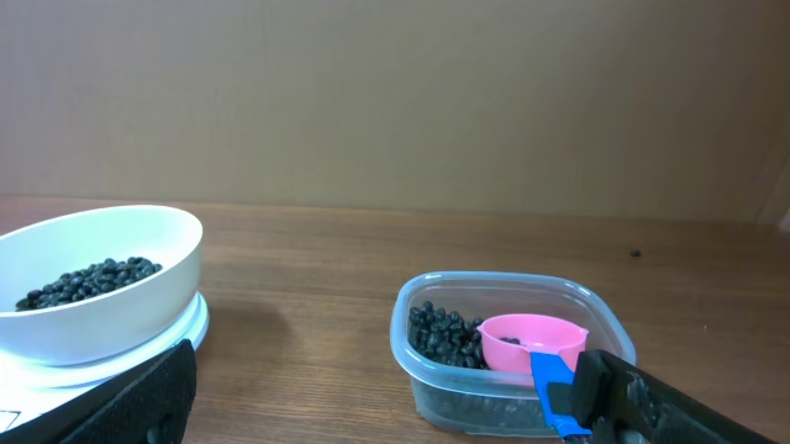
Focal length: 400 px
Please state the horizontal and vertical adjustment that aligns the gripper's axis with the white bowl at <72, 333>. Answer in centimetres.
The sideways and vertical offset from the gripper's axis to the white bowl at <72, 333> is 21 cm to the left and 10 cm down.

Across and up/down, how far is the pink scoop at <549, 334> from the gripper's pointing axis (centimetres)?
To center the pink scoop at <549, 334> on the tool axis, the gripper moves 12 cm to the right and 14 cm down.

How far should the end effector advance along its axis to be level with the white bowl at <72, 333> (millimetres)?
130 mm more.

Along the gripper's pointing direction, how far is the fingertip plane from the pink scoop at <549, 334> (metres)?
Estimated 0.18 m.

